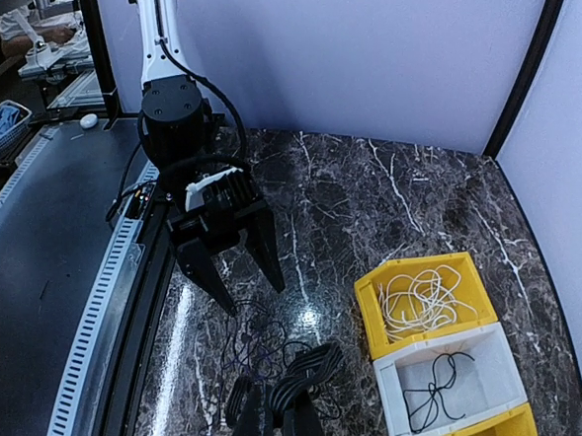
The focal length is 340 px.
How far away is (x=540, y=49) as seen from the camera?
572 millimetres

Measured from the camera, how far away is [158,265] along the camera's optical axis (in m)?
0.50

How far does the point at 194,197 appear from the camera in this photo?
0.30m

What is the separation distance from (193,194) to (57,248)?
0.40 m

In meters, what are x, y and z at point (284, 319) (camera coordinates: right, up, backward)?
(-0.009, -0.144, -0.466)

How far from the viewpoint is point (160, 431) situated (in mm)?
343

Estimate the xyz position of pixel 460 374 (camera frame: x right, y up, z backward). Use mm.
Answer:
(249, -225, -414)

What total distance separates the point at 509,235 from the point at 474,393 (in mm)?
355

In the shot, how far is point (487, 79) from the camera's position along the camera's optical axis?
0.68 metres

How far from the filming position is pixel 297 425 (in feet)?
0.23

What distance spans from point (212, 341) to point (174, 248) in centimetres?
19.3

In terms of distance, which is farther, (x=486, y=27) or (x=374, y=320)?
(x=486, y=27)

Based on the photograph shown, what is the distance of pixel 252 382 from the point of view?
401 millimetres

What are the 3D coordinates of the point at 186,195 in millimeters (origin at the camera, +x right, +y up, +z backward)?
(-104, 22, -325)

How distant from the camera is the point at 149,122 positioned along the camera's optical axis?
10.87 inches

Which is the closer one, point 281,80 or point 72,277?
point 72,277

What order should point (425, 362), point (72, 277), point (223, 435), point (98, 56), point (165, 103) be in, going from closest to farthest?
point (165, 103)
point (223, 435)
point (425, 362)
point (72, 277)
point (98, 56)

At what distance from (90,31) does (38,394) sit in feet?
2.42

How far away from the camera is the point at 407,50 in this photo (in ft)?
2.14

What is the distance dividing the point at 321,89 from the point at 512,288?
0.58 m

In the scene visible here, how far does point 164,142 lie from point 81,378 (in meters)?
0.35

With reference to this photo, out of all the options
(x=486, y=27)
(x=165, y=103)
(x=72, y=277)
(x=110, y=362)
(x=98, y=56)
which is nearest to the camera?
(x=165, y=103)

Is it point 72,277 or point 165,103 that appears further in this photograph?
point 72,277
